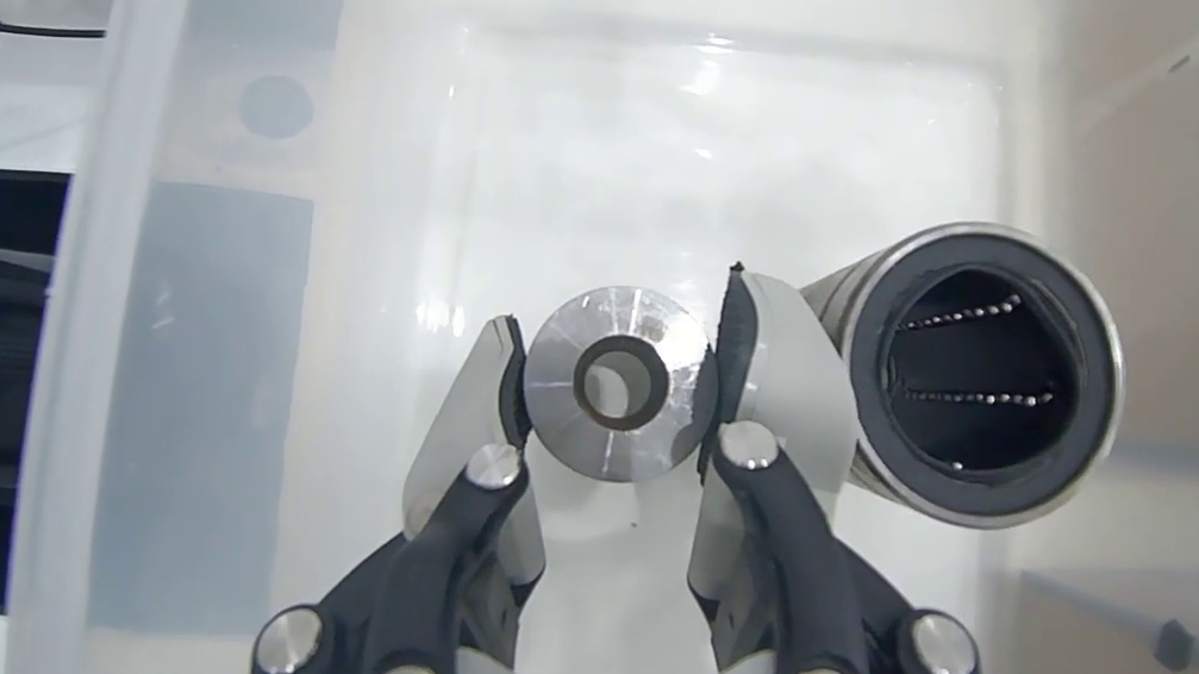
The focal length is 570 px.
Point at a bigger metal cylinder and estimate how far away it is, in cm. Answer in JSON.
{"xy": [980, 354], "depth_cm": 11.4}
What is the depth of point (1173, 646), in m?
0.10
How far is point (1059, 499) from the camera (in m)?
0.09
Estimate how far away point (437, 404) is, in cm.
15.9
